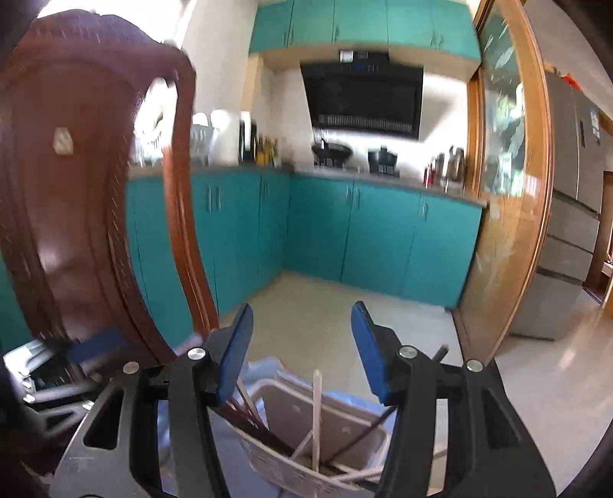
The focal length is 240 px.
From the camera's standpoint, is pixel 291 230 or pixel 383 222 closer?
pixel 383 222

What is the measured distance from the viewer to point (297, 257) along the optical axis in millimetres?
1641

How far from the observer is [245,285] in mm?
1265

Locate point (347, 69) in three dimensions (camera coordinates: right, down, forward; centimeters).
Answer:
(30.7, -124.1, 127.1)

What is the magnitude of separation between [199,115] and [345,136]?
126.3 centimetres

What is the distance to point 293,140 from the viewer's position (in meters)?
1.890

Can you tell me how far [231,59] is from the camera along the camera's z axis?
4.144 feet

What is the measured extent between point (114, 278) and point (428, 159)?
6.336 feet

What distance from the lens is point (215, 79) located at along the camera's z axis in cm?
121.9

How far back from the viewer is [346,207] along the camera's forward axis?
1418mm

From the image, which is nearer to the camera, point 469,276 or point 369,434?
point 369,434

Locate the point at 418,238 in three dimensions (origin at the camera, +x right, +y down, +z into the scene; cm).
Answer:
(69.1, -6.2, 129.4)

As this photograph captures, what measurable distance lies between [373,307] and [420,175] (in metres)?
1.064

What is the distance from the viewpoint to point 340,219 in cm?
145.4

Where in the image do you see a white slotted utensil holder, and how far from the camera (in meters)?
(345,418), 0.171 meters

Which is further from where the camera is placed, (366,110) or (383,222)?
(366,110)

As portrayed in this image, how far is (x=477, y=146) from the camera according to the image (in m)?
1.273

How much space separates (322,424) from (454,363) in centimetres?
110.8
